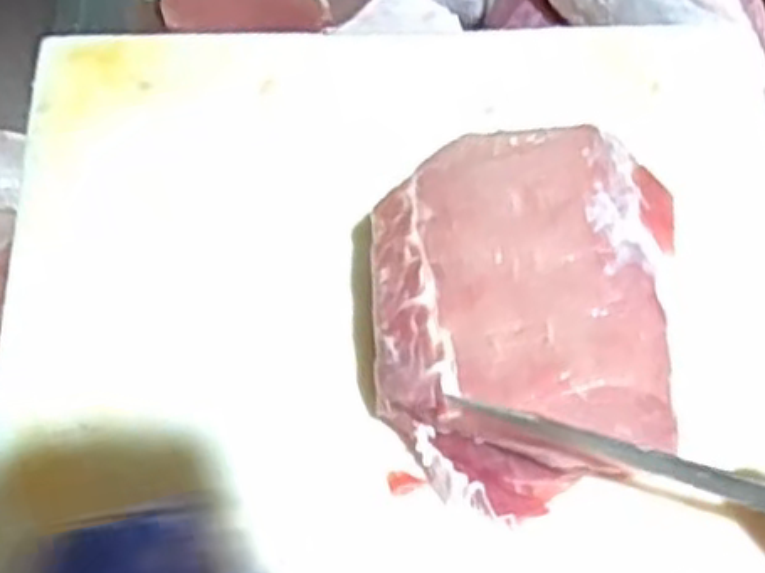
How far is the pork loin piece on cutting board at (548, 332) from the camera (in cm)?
45.4
